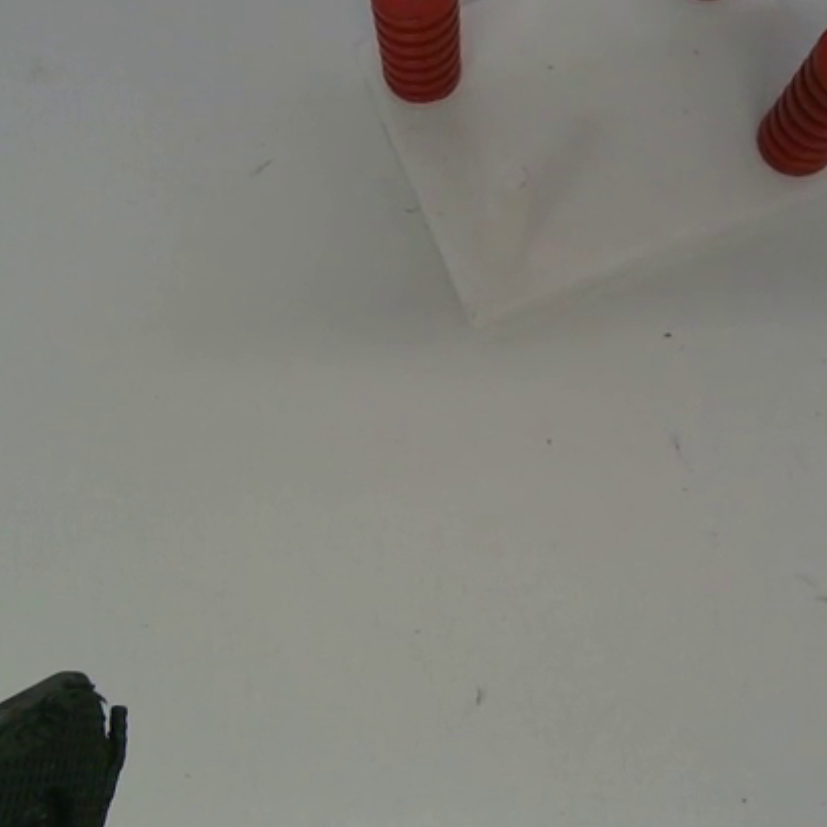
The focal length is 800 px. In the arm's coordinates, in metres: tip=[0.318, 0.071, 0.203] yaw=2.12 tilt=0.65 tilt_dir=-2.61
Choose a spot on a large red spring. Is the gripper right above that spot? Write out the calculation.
Large red spring: pixel (821, 112)
Where the gripper would land: (474, 641)
Gap right in the image ≈ 0.117 m
Gap up in the image ≈ 0.171 m
Image right, in the arm's axes = (cos(yaw), sin(yaw)) = (cos(2.12), sin(2.12)) = (-0.522, 0.853)
Image up, in the arm's axes = (-sin(yaw), cos(yaw)) = (-0.853, -0.522)
Move = gap right × image right + gap up × image up = 0.117 × (-0.522, 0.853) + 0.171 × (-0.853, -0.522) = (-0.207, 0.011) m
Goal = tip + move = (0.318, 0.071) + (-0.207, 0.011) = (0.111, 0.082) m
Length of the move = √((-0.207)² + 0.011²) = 0.207 m
Lined up (within 0.02 m)? 0.207 ≥ 0.02, so no
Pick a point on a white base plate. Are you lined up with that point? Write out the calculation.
White base plate: pixel (586, 157)
Where the gripper would land: (474, 641)
Gap right in the image ≈ 0.044 m
Gap up in the image ≈ 0.179 m
Image right, in the arm's axes = (cos(yaw), sin(yaw)) = (cos(2.12), sin(2.12)) = (-0.522, 0.853)
Image up, in the arm's axes = (-sin(yaw), cos(yaw)) = (-0.853, -0.522)
Move = gap right × image right + gap up × image up = 0.044 × (-0.522, 0.853) + 0.179 × (-0.853, -0.522) = (-0.176, -0.056) m
Goal = tip + move = (0.318, 0.071) + (-0.176, -0.056) = (0.142, 0.015) m
Length of the move = √((-0.176)² + (-0.056)²) = 0.185 m
Lined up (within 0.02 m)? 0.185 ≥ 0.02, so no
